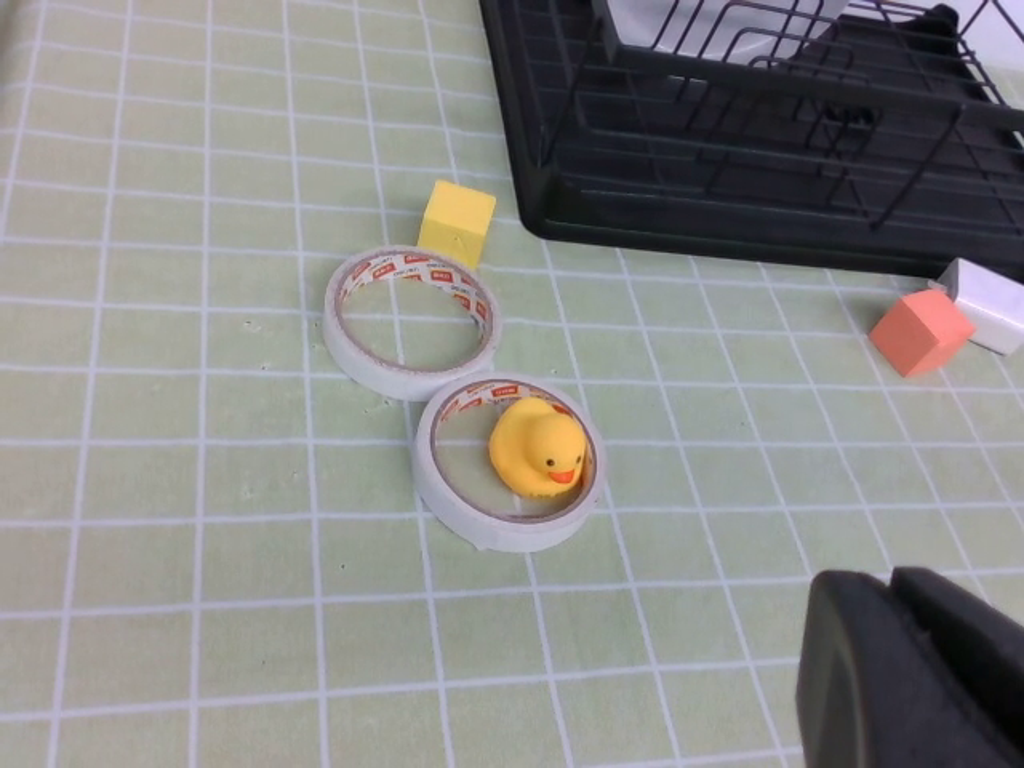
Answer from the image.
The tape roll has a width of 9.5 cm.
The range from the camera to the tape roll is 43.7 cm.
